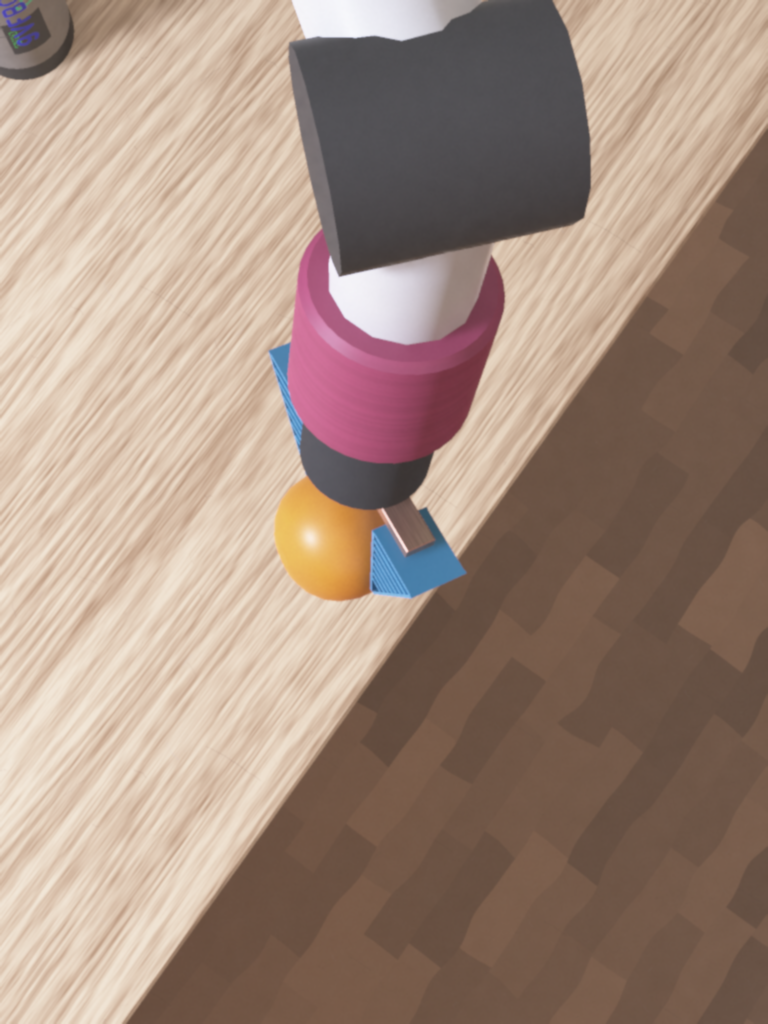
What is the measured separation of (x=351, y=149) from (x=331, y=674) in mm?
445

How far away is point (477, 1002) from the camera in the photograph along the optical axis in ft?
5.22

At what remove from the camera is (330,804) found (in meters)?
1.62

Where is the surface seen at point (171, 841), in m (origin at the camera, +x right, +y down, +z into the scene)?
(-0.121, 0.187, 0.732)

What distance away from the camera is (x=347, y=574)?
588 millimetres

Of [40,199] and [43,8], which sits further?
[40,199]

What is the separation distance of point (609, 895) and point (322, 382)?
1312 millimetres

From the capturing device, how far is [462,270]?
15.79 inches

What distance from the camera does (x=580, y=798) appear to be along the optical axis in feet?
5.34

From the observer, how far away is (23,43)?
0.75 metres

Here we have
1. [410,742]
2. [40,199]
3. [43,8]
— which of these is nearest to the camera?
[43,8]

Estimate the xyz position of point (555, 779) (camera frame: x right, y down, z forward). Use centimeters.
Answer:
(21.7, 33.9, 163.1)

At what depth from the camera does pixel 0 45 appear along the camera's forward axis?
0.74 m

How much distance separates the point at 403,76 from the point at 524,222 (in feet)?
0.18

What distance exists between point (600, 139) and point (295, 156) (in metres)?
0.19

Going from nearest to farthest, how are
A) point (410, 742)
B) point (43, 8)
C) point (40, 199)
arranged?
point (43, 8)
point (40, 199)
point (410, 742)

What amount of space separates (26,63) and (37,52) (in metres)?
0.01

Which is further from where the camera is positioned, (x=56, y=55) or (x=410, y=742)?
(x=410, y=742)

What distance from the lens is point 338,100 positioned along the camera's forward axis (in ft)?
1.13

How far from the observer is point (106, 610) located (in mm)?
747

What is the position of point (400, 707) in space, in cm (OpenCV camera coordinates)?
(2.1, 24.8, 163.5)

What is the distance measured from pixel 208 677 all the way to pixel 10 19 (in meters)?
0.39
